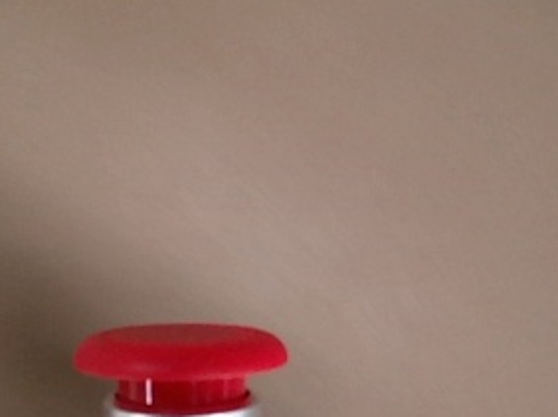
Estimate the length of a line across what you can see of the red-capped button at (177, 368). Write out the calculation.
Real size ~ 3.7 cm
Opposite edges: (78, 368), (274, 368)
Size in pixels = 274 - 78 = 196 px
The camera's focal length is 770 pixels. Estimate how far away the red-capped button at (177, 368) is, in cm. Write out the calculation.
Distance = focal length * real size / size in pixels = 770 * 3.7 / 196 = 14.5 cm
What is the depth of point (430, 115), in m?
0.33
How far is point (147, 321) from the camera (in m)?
0.33
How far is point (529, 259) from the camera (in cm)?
33.6
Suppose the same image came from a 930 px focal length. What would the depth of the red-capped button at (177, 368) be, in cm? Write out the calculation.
Distance = focal length * real size / size in pixels = 930 * 3.7 / 196 = 17.6 cm
